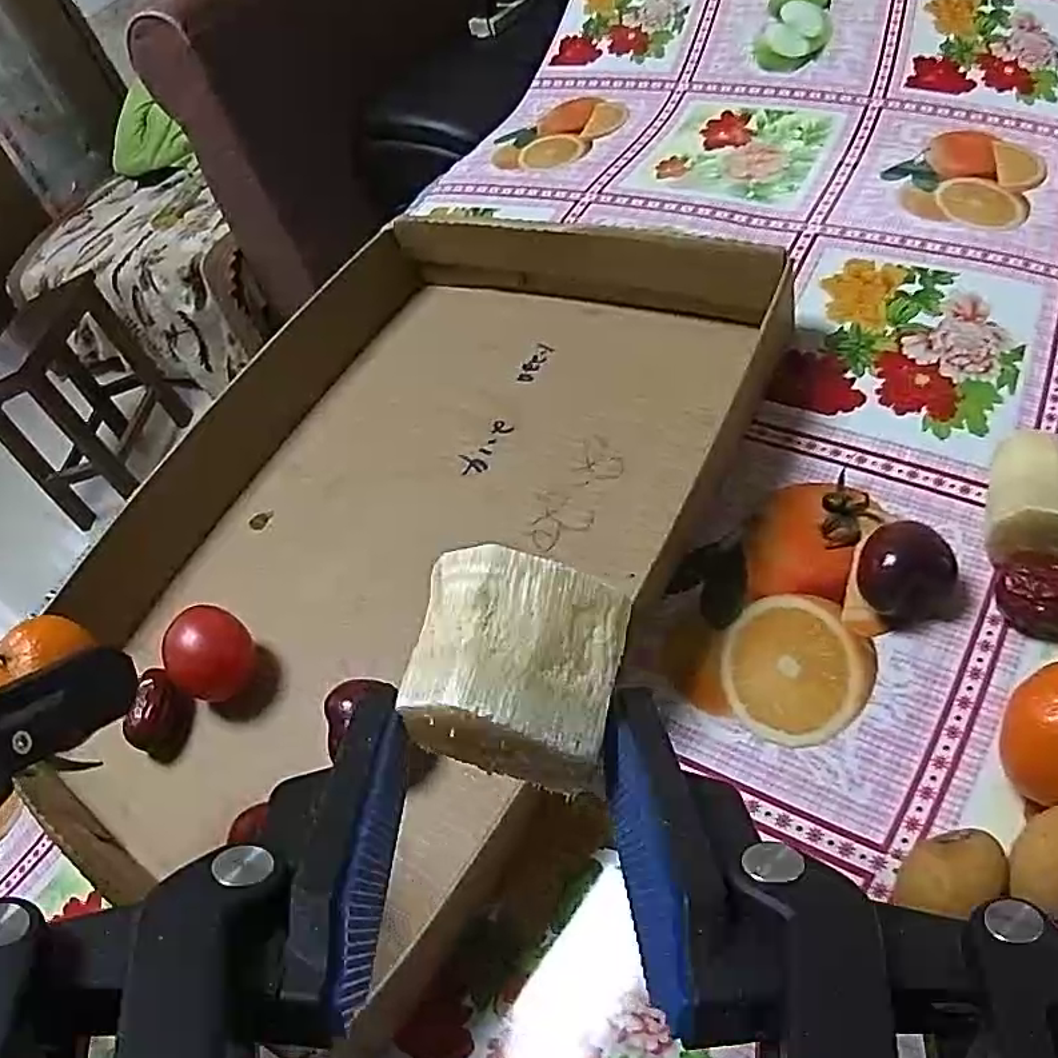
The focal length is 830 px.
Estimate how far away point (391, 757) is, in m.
0.109
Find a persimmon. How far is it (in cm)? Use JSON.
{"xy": [813, 522], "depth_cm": 24.9}
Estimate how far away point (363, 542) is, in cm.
30.4
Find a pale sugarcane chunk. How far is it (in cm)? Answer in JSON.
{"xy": [512, 651], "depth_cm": 11.4}
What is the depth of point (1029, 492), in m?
0.198
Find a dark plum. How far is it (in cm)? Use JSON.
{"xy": [906, 569], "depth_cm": 20.5}
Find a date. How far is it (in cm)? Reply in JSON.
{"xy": [1047, 593], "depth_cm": 18.6}
